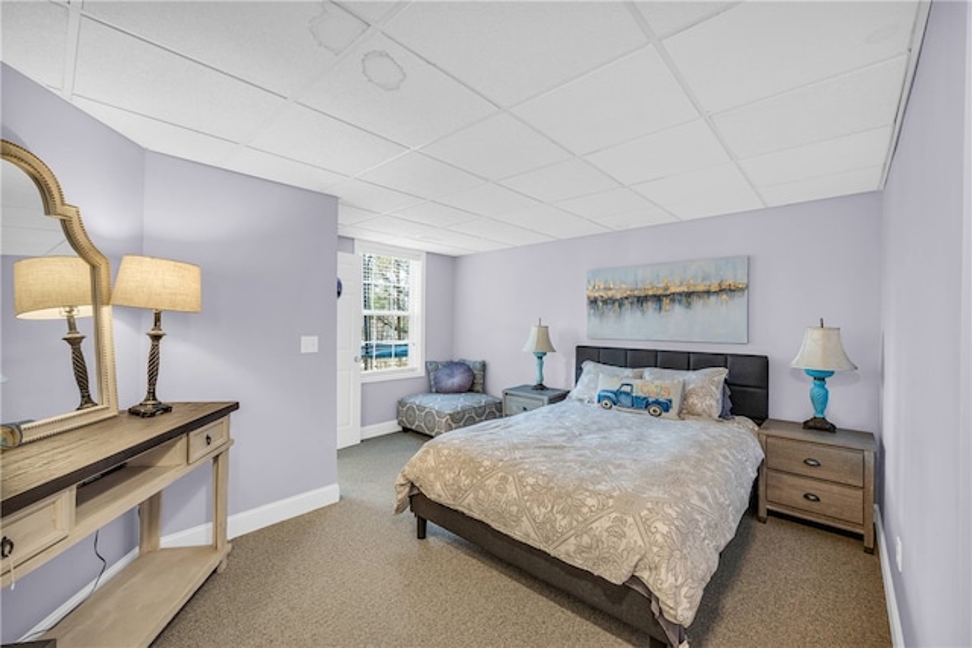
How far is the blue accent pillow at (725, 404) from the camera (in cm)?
325.8
